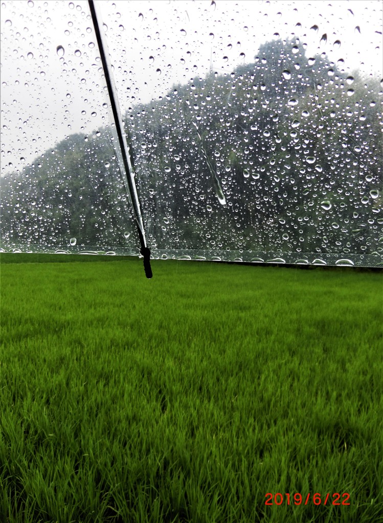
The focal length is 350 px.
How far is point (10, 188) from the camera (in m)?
0.175
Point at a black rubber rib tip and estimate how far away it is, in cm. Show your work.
Pixel: (147, 261)
Endpoints: (144, 246), (149, 278)
Apparent size = √((149 - 144)² + (278 - 246)²) = 32 px
Real size ≈ 1.9 cm
Distance from the camera = focal length · real size / apparent size = 350 · 1.9 / 32 = 20.8 cm
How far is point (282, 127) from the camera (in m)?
0.140
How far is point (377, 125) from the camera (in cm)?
12.8
